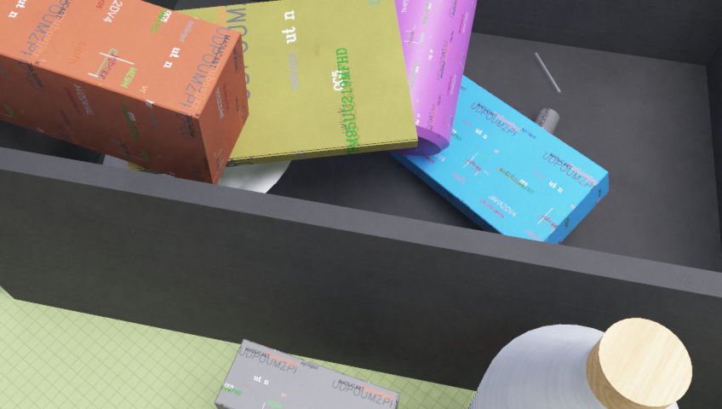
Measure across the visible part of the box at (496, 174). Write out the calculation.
Real size: about 9.6 cm
Opposite edges: (468, 217), (532, 122)
Apparent size = sqrt((532 - 468)^2 + (217 - 122)^2) = 115 px
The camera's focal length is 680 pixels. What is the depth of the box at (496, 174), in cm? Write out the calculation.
Depth = focal length * real size / apparent size = 680 * 9.6 / 115 = 56.8 cm
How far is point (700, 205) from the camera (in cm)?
61.7
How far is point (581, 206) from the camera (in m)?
0.540
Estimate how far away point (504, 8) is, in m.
0.698
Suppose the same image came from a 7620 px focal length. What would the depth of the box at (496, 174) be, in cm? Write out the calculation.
Depth = focal length * real size / apparent size = 7620 * 9.6 / 115 = 636.1 cm
